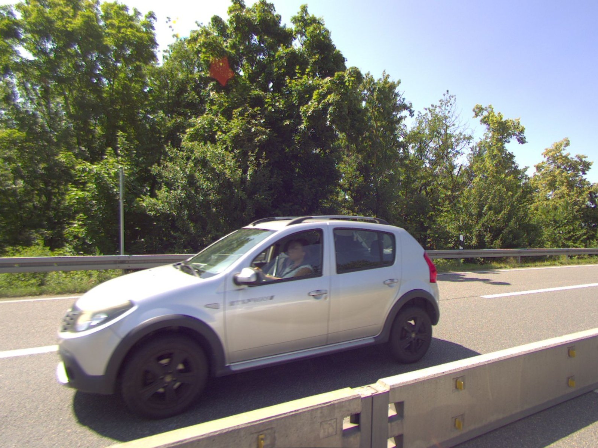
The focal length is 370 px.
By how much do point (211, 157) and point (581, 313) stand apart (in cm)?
1055

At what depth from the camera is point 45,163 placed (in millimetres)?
16465

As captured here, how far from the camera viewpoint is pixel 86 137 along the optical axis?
18388 mm

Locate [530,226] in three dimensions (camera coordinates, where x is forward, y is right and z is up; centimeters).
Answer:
(2372, 1537, -18)

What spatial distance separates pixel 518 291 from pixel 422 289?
5.86 meters

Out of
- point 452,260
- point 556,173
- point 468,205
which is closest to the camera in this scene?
point 452,260

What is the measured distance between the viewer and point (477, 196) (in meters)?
21.1

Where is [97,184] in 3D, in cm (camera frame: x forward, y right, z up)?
(1295, -686, 129)

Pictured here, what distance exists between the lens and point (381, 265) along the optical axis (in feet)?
14.4

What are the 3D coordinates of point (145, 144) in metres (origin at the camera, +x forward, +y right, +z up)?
(18.29, -7.42, 3.72)

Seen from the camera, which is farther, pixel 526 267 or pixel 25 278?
pixel 526 267

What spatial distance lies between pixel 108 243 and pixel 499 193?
65.5ft

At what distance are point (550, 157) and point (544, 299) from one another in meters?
28.3

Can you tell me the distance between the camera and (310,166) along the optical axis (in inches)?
655

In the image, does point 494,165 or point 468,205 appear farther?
point 494,165

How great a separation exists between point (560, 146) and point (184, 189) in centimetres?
3095

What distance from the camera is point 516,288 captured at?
30.1ft

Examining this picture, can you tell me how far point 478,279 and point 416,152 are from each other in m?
34.3

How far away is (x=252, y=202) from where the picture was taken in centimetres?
1375

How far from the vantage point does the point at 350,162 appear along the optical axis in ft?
92.8

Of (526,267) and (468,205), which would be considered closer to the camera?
(526,267)

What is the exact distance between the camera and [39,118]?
20.1 m

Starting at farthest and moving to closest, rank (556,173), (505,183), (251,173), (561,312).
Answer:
(556,173) → (505,183) → (251,173) → (561,312)
